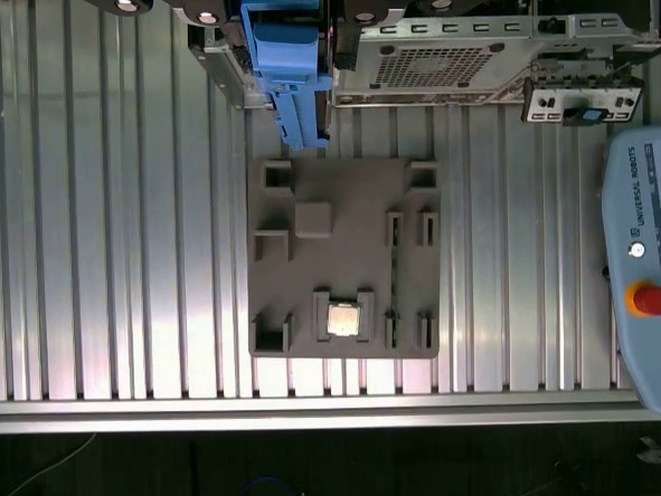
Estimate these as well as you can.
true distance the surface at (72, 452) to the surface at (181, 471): 0.345 meters
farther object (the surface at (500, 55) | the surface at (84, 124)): The surface at (84, 124)
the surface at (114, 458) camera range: 1.345 meters
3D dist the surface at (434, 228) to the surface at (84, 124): 0.397 meters
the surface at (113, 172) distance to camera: 0.479 meters
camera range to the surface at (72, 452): 1.345 meters
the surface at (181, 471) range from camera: 1.345 meters
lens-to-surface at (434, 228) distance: 0.460 meters
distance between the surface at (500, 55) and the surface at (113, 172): 0.402 meters
